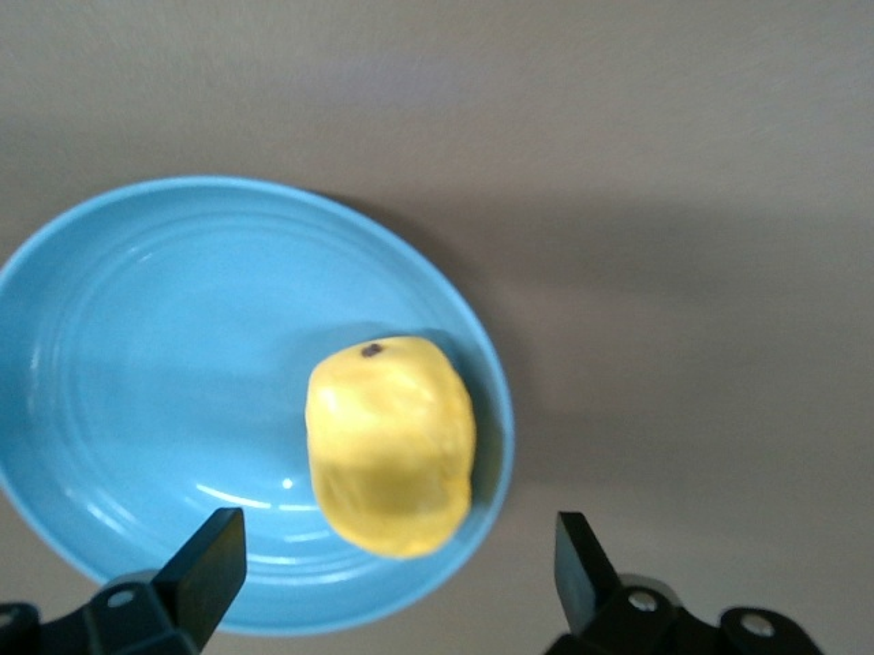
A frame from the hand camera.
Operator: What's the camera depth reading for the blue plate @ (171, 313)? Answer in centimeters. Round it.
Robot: ~20 centimeters
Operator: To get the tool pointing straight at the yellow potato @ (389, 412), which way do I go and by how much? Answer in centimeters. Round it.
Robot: 1 centimeter to the left; 3 centimeters up
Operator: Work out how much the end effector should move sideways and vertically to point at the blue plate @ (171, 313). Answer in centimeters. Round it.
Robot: 9 centimeters to the left; 6 centimeters up
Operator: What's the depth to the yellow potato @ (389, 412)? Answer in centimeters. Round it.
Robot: ~17 centimeters
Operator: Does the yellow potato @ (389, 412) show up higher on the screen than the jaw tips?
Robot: yes
